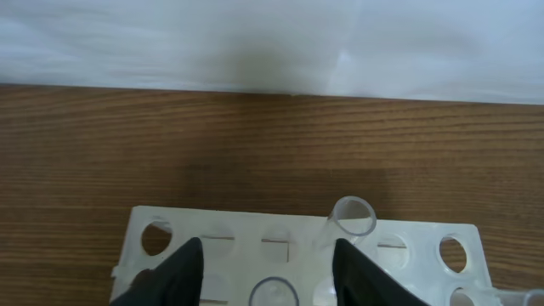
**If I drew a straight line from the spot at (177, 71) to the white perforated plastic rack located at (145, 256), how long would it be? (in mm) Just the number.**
184

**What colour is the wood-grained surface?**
Brown

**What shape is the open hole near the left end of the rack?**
Round

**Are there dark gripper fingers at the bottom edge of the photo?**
Yes, two dark gripper fingers are visible at the bottom edge.

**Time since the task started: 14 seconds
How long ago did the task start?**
The task started 14 seconds ago.

